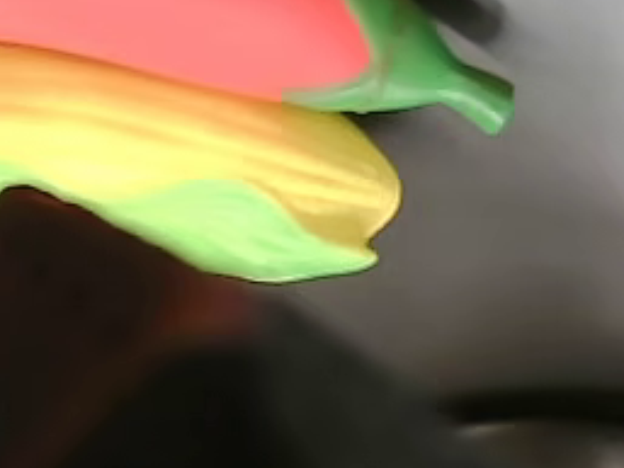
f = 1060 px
sensor-to-corn near (127, 156) distance ... 195 millimeters
more distant: the spot at (530, 173) or the spot at (312, 141) ... The spot at (530, 173)
greater camera distance (the spot at (552, 323), the spot at (227, 137)) ... The spot at (552, 323)
estimated depth of the spot at (64, 141) ... 193 millimeters
farther from lens, the spot at (430, 200) or the spot at (588, 71) ... The spot at (430, 200)
